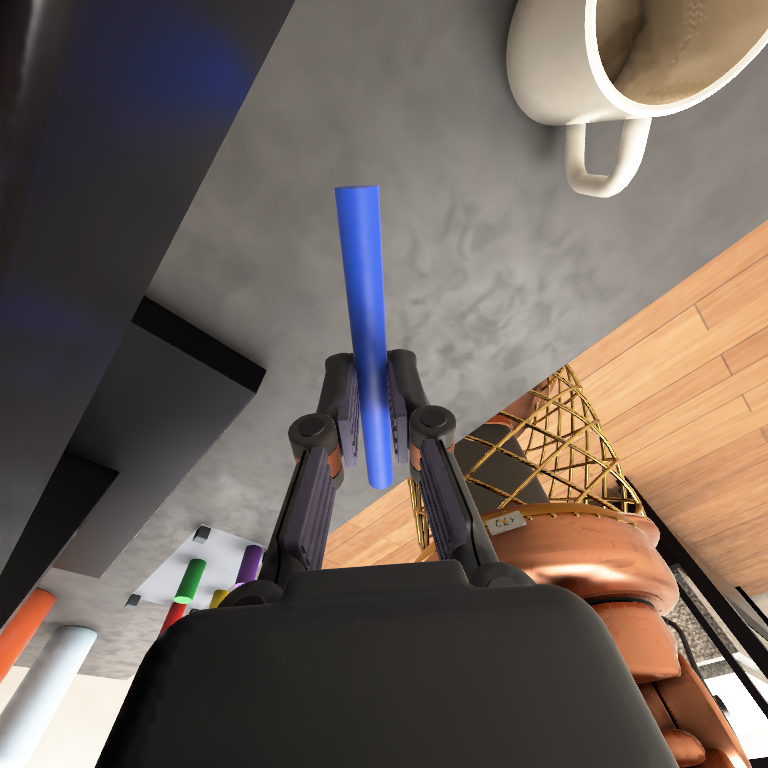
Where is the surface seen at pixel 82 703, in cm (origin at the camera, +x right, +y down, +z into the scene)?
(-182.8, 193.7, 195.8)

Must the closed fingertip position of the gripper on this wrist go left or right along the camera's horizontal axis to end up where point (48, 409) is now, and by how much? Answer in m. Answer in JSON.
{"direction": "left", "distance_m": 0.047}

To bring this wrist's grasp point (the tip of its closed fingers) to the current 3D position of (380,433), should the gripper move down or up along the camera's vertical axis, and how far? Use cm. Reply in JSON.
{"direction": "down", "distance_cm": 1.9}

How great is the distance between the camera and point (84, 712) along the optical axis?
1.942 m

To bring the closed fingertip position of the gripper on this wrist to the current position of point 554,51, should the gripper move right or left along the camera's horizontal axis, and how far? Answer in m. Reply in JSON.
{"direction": "right", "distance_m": 0.084}

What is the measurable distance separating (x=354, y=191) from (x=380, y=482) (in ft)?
0.438

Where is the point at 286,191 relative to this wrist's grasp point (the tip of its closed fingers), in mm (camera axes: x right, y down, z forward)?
(-66, -144, 99)

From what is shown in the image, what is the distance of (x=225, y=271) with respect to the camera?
10.46 inches

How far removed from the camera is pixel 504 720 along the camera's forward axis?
0.038m

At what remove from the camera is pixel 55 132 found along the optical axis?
2.0cm

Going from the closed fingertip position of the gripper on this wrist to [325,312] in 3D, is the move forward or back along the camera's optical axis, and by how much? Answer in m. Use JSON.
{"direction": "forward", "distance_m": 0.154}

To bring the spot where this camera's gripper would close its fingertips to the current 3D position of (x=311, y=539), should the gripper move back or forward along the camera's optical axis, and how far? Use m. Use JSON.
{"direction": "back", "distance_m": 0.056}

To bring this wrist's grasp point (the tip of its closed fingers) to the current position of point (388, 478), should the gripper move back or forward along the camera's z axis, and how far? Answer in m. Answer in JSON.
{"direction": "forward", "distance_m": 0.037}

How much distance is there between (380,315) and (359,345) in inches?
0.57

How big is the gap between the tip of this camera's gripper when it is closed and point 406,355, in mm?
21

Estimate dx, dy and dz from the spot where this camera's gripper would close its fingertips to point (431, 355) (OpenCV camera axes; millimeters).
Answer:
(52, -32, 186)

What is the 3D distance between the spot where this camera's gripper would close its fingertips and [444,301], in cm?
18.2

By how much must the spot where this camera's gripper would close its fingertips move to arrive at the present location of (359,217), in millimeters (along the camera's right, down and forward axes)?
(-3, -55, -37)

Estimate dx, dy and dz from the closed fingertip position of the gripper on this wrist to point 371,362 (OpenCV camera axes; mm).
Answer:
(0, -13, -7)
